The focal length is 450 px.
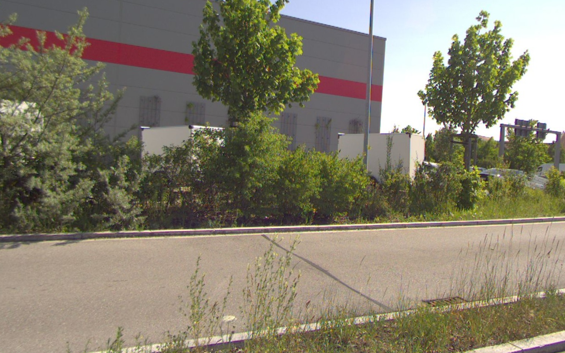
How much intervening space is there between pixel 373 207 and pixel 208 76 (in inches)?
183

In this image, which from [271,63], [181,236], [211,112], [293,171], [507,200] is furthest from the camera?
[211,112]

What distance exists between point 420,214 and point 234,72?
5131 mm

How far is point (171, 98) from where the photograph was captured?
23.4m

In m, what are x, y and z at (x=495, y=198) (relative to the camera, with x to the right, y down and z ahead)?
(6.11, 0.59, 12.76)

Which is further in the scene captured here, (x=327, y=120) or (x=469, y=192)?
(x=327, y=120)

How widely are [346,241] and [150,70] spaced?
729 inches

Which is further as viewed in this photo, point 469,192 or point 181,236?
point 469,192

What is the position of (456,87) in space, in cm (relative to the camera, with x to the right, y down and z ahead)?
(524, -260, 1329)

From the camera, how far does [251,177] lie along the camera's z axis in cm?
847

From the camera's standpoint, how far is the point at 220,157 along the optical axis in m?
8.58

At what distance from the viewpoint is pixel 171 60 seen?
23.3m

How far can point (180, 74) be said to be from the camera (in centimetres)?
2353

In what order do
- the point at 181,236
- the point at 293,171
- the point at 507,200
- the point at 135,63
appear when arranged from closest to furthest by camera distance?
1. the point at 181,236
2. the point at 293,171
3. the point at 507,200
4. the point at 135,63

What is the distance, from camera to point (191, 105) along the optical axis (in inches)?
939

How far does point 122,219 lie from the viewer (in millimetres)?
7569

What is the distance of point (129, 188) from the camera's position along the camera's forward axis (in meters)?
7.19

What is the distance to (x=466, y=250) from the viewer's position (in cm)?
701

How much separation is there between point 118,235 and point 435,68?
1028 centimetres

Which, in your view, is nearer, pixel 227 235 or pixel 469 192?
pixel 227 235

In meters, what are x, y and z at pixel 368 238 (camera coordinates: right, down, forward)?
(1.46, 1.01, 7.57)

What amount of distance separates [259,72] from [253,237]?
405 cm

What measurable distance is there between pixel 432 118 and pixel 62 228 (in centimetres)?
1064
